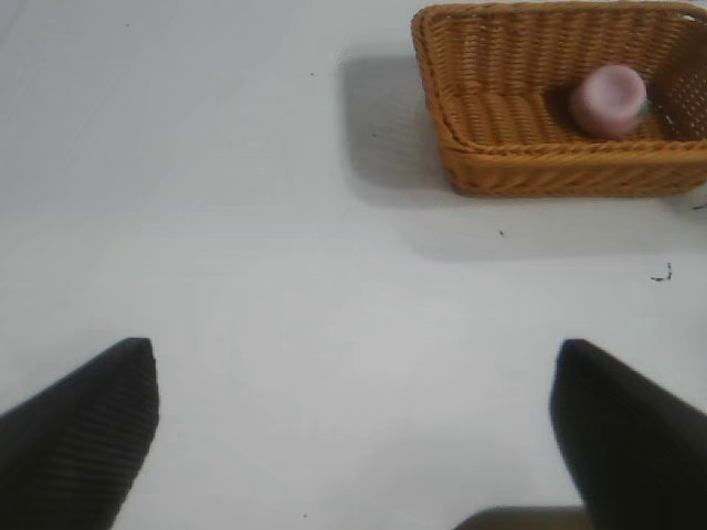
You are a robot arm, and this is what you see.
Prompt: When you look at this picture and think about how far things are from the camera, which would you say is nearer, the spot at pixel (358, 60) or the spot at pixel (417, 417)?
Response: spot at pixel (417, 417)

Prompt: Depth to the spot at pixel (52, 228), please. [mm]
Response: 399

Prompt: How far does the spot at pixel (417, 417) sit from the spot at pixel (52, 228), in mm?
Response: 279

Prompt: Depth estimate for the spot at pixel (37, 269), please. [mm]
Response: 379

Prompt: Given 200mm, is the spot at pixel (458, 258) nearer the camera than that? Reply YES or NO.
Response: NO.

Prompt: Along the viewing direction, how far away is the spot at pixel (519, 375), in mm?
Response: 358

